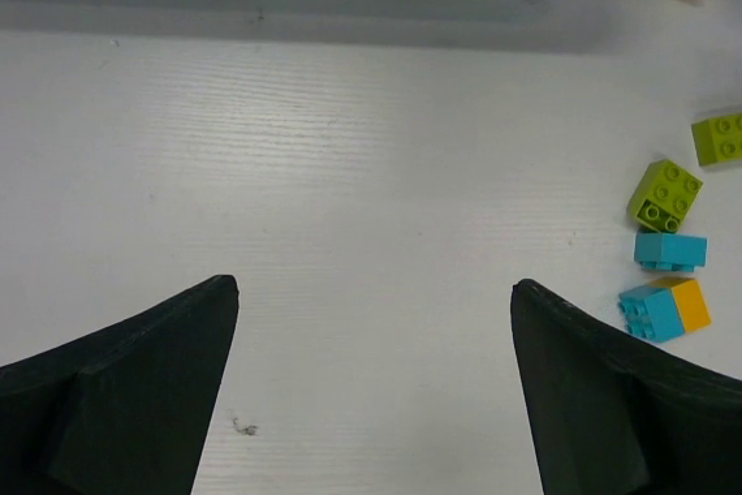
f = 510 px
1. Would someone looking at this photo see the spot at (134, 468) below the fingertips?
yes
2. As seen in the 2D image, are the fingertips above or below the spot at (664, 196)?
below
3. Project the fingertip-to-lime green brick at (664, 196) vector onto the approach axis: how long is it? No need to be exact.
15 centimeters
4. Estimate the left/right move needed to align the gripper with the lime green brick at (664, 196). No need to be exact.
19 centimeters to the right
